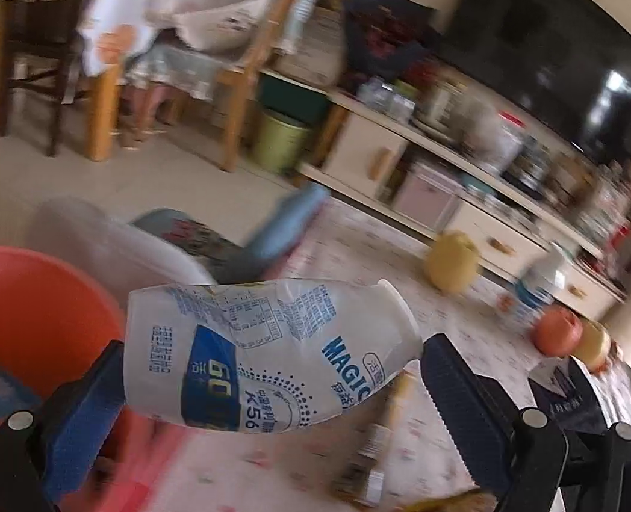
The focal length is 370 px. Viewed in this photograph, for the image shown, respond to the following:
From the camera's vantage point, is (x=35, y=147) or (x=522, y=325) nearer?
(x=522, y=325)

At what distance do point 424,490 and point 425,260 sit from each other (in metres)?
0.306

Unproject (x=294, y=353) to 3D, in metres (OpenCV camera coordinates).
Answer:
(-0.005, 0.026, 0.095)

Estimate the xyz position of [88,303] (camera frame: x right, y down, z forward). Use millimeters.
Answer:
(-144, 32, 202)

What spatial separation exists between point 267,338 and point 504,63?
171.3 centimetres

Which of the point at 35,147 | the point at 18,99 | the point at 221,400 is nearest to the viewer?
the point at 221,400

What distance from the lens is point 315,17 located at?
4.336ft

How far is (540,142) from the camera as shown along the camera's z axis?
1.460 metres

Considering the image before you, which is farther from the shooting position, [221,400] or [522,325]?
[522,325]

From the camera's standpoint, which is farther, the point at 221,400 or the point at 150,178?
the point at 150,178

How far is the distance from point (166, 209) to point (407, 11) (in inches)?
51.47

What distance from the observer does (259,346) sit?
0.309 ft

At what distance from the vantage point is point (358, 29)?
1207 millimetres

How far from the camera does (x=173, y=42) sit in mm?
1135

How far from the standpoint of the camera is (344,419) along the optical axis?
0.270 m

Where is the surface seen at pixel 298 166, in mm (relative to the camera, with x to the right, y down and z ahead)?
(-70, -381, 1540)

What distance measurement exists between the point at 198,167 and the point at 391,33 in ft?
3.100

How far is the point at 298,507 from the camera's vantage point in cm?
20.0

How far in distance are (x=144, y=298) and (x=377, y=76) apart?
145.2 centimetres

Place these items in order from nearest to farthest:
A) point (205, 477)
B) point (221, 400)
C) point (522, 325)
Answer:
point (221, 400) → point (205, 477) → point (522, 325)

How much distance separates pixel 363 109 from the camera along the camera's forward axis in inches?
51.92

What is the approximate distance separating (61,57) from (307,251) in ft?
3.714

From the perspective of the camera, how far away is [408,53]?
125.3 cm
